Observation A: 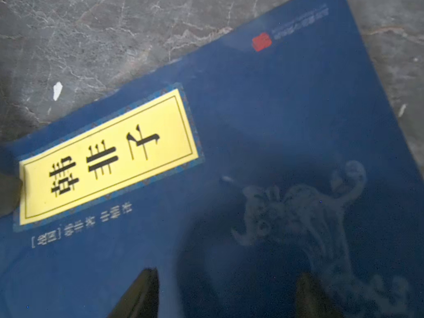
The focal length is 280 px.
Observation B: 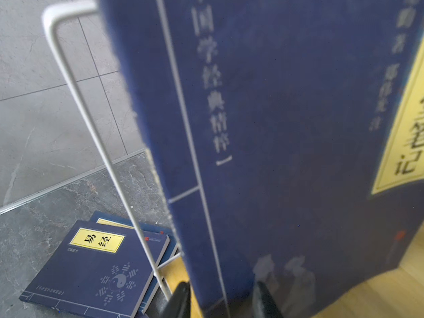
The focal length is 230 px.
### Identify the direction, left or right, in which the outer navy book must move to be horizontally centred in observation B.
left

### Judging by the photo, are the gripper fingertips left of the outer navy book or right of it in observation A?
left

